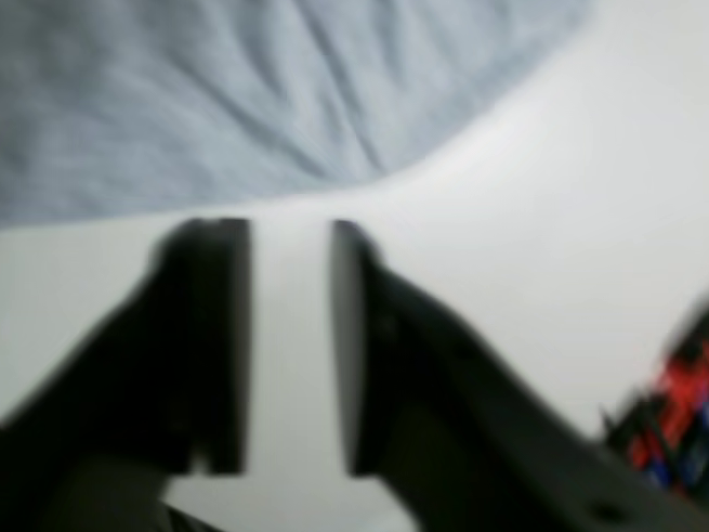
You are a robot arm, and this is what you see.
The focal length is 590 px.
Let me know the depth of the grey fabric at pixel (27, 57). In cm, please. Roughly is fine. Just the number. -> 17
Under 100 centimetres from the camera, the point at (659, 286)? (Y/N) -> Y.
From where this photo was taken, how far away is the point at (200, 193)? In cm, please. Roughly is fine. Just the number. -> 22
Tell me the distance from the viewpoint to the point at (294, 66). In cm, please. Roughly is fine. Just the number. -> 23
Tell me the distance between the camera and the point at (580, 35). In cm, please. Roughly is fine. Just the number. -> 35
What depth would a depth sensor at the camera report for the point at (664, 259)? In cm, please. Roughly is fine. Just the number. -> 53
